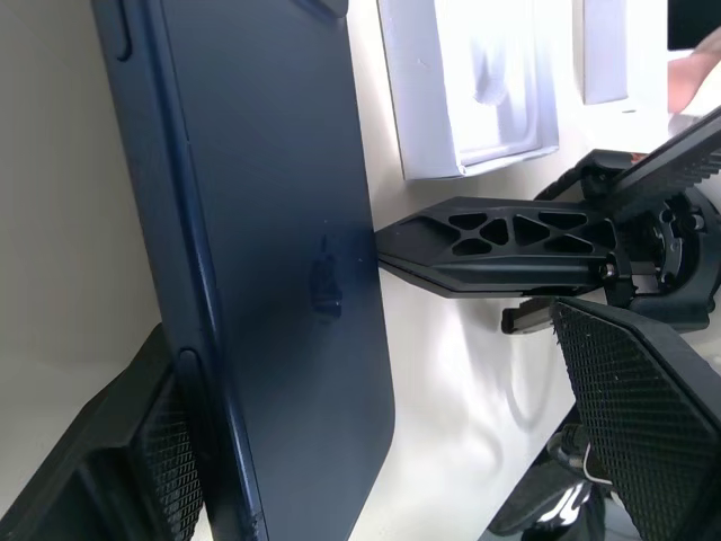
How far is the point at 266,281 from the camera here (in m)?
0.07

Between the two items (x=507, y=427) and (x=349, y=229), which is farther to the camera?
(x=507, y=427)

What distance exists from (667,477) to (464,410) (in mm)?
122

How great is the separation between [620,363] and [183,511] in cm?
7.5

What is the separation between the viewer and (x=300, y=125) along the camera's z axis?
88mm

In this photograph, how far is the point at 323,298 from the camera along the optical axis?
0.09m

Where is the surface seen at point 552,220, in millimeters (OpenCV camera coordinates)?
(55, -15, 128)

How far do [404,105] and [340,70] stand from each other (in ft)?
0.11

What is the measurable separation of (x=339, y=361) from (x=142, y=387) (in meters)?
0.04

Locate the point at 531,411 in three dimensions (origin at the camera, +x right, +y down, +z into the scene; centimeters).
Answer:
(9.0, 7.4, 23.5)

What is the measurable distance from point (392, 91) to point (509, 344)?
130 millimetres

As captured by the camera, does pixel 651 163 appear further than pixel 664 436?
Yes

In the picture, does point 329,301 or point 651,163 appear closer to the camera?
point 329,301

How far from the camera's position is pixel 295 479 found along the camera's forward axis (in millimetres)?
79

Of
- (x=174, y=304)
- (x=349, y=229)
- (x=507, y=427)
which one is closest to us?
(x=174, y=304)

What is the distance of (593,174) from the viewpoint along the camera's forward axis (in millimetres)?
141

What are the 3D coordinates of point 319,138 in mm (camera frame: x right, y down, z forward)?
(-9, -29, 96)

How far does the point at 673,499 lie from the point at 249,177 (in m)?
0.08

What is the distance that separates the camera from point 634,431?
70mm

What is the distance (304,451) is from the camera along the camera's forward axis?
8.2 cm

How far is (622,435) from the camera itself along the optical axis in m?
0.07

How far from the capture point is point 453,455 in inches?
6.89

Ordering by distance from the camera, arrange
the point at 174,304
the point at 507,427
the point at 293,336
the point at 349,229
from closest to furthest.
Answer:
the point at 174,304
the point at 293,336
the point at 349,229
the point at 507,427
